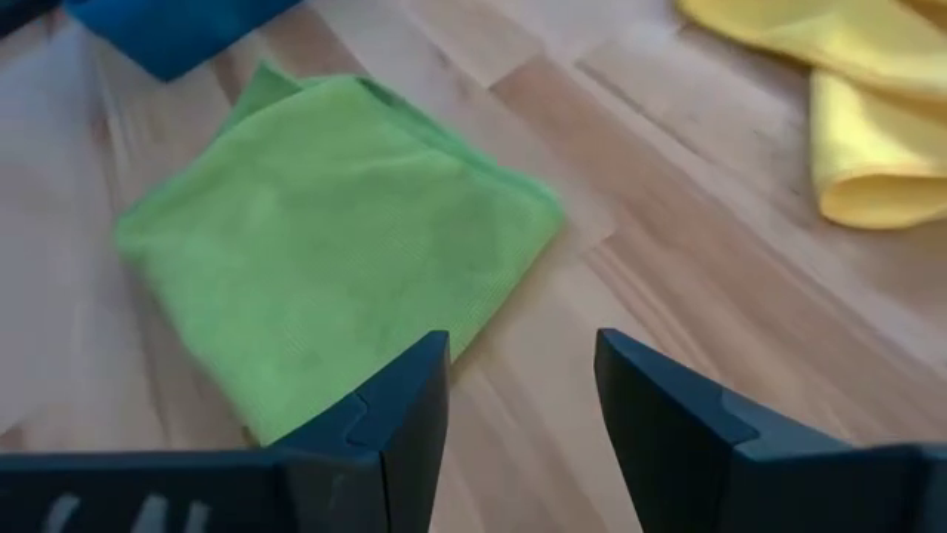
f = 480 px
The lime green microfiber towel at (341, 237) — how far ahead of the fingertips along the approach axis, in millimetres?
117 mm ahead.

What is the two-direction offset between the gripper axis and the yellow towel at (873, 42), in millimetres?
Shift 153 mm to the right and 74 mm up.

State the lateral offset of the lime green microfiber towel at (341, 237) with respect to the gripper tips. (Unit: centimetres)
Something like 7.6 cm to the left.

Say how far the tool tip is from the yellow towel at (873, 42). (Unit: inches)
approx 8.3 in

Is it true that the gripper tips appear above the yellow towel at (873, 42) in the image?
No.

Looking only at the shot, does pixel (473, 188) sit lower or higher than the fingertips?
In the shot, pixel (473, 188) appears higher than the fingertips.

